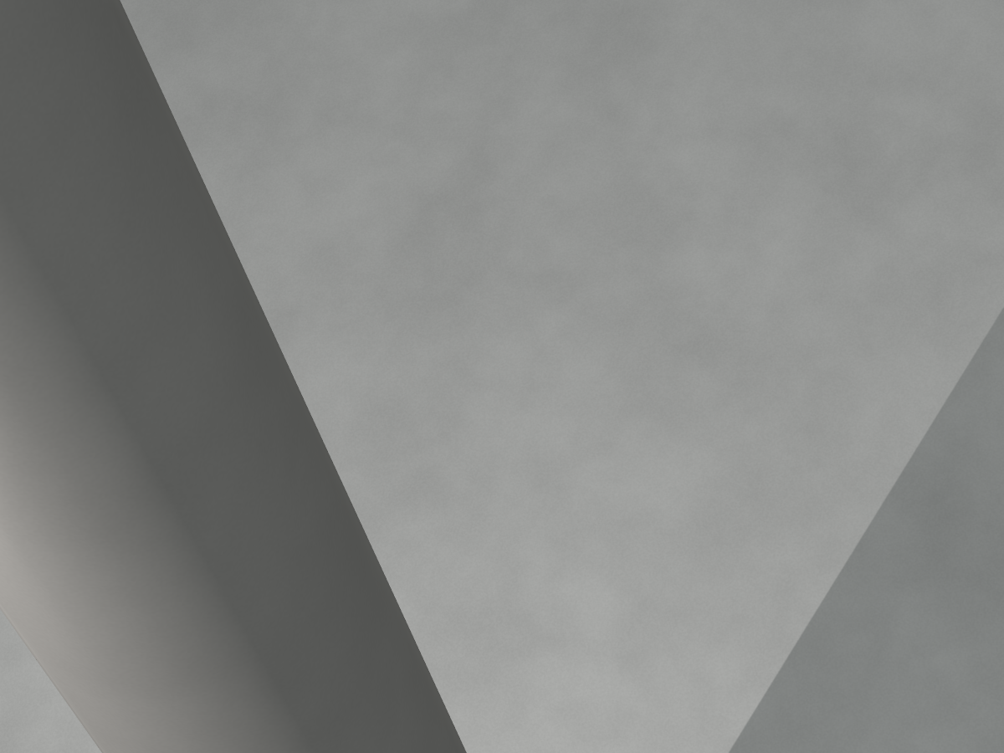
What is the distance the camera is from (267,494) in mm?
446

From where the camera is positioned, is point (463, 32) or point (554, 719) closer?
point (554, 719)

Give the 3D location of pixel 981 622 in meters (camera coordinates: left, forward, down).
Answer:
(-0.159, 0.866, 0.082)

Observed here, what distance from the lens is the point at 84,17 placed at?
0.365 meters

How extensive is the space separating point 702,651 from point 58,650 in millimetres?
449

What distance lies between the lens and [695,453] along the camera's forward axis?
3.015 feet

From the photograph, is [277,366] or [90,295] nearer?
[90,295]

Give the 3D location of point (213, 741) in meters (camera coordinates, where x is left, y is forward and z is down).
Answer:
(0.053, 0.484, 0.068)

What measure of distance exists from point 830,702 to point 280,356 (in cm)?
44.8

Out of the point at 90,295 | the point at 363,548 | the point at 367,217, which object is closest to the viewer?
the point at 90,295

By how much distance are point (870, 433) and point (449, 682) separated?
0.557ft

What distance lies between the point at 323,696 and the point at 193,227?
4.70 inches

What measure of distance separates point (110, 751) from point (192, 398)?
0.362 feet

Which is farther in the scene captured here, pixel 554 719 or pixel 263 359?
pixel 554 719

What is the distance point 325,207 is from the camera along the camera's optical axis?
3.294 ft

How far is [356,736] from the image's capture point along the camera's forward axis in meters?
0.507

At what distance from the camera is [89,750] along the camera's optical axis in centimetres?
92.5

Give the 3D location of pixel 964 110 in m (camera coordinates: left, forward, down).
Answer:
(-0.169, 0.955, -0.098)

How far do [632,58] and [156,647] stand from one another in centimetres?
58.1

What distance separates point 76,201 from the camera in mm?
374

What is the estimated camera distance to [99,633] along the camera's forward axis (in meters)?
0.451

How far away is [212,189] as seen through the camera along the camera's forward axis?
3.348 ft

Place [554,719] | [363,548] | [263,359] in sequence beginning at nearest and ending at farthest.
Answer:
[263,359], [363,548], [554,719]
